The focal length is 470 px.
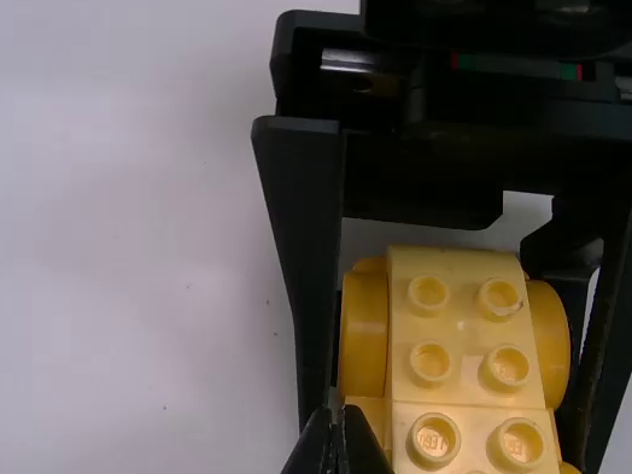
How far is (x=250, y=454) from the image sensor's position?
0.415 feet

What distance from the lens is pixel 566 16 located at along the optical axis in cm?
6.8

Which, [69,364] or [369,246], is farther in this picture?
[369,246]

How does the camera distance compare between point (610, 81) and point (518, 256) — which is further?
point (518, 256)

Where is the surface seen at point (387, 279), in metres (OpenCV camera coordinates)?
(0.018, 0.011, 0.117)

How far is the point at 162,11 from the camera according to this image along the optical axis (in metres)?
0.28

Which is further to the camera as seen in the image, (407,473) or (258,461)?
(258,461)

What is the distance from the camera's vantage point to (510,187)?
0.14 meters

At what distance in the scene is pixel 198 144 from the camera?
0.21 metres

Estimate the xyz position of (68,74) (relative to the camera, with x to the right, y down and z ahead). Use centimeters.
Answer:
(-12.3, -8.1, 24.2)

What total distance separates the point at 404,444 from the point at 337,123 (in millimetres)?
69

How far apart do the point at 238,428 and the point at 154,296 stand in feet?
0.18

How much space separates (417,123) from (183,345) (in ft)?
0.32

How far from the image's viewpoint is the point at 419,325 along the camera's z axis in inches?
4.18

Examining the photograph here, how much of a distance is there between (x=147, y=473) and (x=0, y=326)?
0.07 meters

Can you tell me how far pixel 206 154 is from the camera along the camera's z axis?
20.4cm

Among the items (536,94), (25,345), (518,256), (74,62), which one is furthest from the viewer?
(74,62)

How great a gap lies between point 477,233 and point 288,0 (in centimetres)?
20.0

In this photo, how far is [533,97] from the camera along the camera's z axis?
10.1cm

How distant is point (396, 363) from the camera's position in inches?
4.02

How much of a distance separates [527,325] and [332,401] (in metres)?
0.06

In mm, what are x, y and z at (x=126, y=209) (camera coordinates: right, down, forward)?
(-73, -10, 184)

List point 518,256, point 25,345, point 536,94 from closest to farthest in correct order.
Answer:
point 536,94 → point 25,345 → point 518,256
